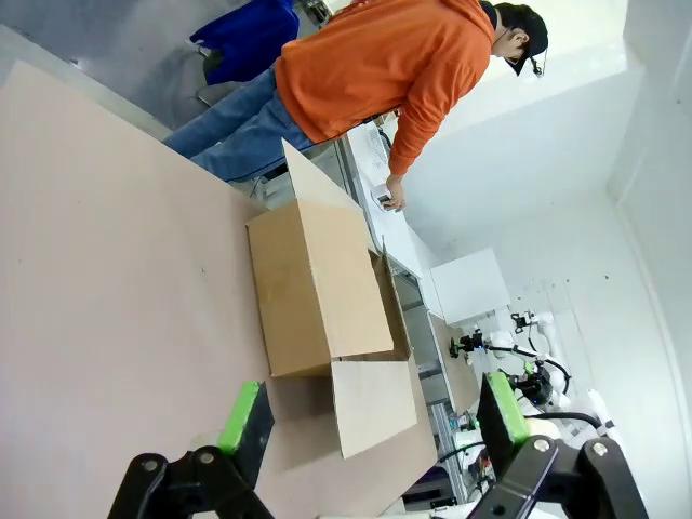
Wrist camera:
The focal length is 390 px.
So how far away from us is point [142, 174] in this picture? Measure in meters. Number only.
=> 0.432
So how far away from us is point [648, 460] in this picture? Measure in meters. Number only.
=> 2.132
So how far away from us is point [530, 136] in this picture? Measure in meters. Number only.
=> 2.041
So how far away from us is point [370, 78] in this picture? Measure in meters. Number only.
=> 1.060
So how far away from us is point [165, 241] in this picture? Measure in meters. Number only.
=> 0.436
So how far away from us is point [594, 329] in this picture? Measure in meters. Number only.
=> 2.611
